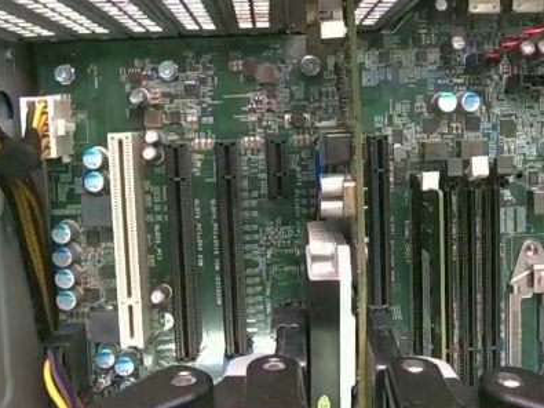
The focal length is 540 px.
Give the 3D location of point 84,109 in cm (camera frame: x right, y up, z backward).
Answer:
(-7.7, 3.9, -22.4)

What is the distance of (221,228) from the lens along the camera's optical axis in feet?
0.750

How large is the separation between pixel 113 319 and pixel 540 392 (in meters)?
0.176

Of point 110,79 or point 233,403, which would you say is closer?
point 233,403

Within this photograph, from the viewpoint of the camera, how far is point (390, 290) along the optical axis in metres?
0.230

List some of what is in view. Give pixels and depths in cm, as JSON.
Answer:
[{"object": "gpu", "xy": [329, 335], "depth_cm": 13.6}]

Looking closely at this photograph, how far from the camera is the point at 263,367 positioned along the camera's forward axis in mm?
112

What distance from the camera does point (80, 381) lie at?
0.741ft

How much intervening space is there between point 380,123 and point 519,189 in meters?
0.067

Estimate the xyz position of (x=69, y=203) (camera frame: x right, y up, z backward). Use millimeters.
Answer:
(-83, 1, -229)

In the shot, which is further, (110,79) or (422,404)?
(110,79)

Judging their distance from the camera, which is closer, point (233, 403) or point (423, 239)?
point (233, 403)

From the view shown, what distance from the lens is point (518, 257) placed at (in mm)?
231

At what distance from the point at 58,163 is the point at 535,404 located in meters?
0.195

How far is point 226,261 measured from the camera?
0.230 meters

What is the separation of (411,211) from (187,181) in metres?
0.094

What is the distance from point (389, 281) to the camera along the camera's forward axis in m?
0.229

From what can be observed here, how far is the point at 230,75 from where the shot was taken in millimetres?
222
